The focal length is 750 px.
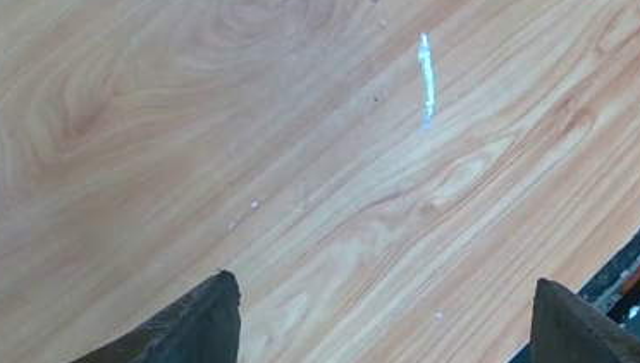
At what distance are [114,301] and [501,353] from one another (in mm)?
148

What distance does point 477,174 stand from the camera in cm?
27.2

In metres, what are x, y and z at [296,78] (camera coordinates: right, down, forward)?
(-0.007, -0.033, 0.246)

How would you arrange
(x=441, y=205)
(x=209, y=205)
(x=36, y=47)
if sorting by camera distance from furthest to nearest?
(x=441, y=205) > (x=209, y=205) > (x=36, y=47)

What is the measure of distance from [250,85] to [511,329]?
0.140 m

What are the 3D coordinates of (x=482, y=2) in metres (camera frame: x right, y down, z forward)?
(0.058, -0.064, 0.262)

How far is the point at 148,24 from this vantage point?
0.229 meters

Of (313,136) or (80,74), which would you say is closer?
(80,74)

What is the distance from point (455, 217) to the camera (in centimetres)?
27.2

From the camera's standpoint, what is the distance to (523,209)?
281 millimetres

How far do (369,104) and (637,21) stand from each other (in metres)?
0.118

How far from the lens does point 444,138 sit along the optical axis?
26.6cm

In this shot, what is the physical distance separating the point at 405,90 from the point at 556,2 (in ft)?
0.228

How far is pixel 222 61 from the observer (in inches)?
9.36

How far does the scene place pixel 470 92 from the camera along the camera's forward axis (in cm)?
26.6

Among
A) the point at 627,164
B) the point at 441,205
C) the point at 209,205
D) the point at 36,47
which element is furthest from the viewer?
the point at 627,164

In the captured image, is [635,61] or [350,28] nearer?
[350,28]

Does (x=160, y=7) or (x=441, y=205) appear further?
(x=441, y=205)

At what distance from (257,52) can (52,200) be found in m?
0.076

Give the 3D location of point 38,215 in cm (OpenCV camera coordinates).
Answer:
(-8.2, 1.0, 22.7)

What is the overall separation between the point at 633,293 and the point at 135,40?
0.224 m

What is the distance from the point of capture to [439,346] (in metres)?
0.278

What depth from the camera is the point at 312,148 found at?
0.251 metres
